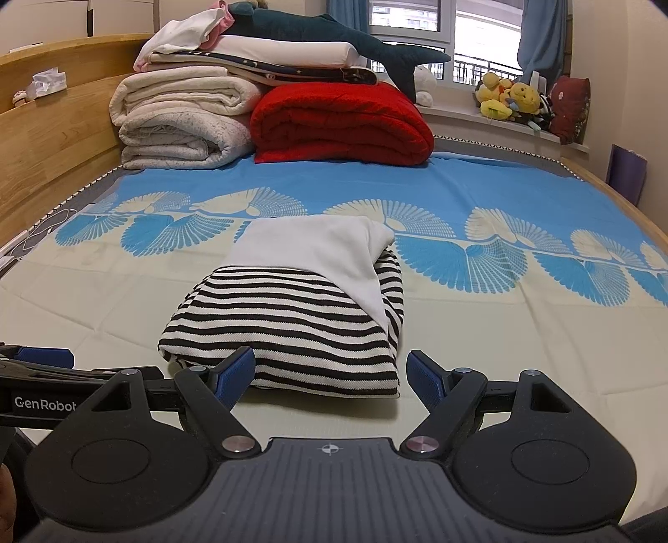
1. Tell me the distance between the camera and the red quilt @ (342, 125).
86.9 cm.
2. Does the plush shark @ (335, 34) fall at a range of less than 160 cm from the camera?
Yes.
3. what depth is the spot at (401, 46) at
85.9 cm.
4. Please determine how far apart the plush shark @ (335, 34) and the spot at (513, 134) are.
97.2 cm.
5. I'd like the distance from the camera to the spot at (566, 289).
45.3 cm.
6. Determine whether the spot at (513, 134) is positioned at a distance of less than 190 cm from the camera.
Yes.
7. Taking the spot at (411, 297) as the closer one, how much farther is the spot at (527, 92)?
70.1 cm.
8. What distance separates the spot at (494, 45) from the camera?
159.2 cm.
